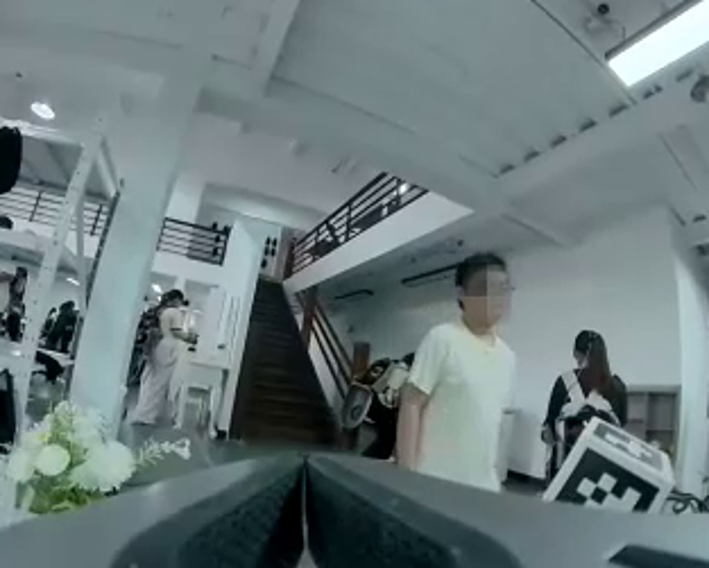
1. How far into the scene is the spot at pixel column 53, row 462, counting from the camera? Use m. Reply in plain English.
Along the camera's viewing axis, the spot at pixel column 53, row 462 is 0.263 m out.
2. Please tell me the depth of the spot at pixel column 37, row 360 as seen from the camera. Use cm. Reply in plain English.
The spot at pixel column 37, row 360 appears at a camera distance of 88.9 cm.
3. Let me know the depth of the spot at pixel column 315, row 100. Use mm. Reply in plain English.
The spot at pixel column 315, row 100 has a depth from the camera of 1911 mm.
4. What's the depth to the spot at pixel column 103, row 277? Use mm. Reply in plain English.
Relative to the camera, the spot at pixel column 103, row 277 sits at a depth of 1249 mm.
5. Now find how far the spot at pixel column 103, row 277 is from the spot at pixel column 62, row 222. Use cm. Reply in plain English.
The direct distance between the spot at pixel column 62, row 222 and the spot at pixel column 103, row 277 works out to 45.5 cm.
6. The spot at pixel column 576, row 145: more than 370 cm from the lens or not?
No.
